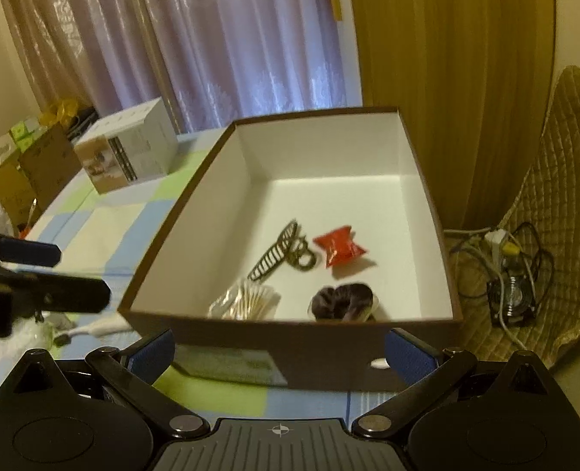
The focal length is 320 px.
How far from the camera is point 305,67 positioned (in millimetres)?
1391

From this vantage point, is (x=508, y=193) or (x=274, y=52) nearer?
(x=508, y=193)

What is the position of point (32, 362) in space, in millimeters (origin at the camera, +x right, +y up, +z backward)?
(-69, -33, -60)

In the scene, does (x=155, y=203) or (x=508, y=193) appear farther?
(x=508, y=193)

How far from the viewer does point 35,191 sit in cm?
105.0

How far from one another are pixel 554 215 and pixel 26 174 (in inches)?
68.91

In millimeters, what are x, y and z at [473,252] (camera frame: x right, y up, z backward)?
(463, -37, -720)

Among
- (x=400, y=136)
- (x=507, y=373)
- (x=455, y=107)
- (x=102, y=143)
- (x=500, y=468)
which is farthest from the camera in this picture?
(x=455, y=107)

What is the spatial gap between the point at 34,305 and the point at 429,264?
28.8cm

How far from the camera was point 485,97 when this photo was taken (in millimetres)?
614

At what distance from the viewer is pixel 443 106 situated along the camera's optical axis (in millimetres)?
651

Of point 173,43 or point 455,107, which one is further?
point 173,43

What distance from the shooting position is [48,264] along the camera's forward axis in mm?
179

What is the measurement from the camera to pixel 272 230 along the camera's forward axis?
1.442 feet

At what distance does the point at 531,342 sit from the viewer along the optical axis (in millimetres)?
538

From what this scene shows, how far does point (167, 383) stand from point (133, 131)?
47.0 cm

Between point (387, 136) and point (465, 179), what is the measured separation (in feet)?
1.540

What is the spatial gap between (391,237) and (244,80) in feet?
4.558

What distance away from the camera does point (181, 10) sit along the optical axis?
1.194 metres

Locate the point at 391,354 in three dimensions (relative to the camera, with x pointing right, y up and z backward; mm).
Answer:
(44, -51, -127)

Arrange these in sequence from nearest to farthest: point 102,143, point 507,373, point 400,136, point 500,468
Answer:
1. point 500,468
2. point 507,373
3. point 400,136
4. point 102,143

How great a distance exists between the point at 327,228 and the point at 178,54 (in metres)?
1.422

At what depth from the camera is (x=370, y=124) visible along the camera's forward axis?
17.08 inches
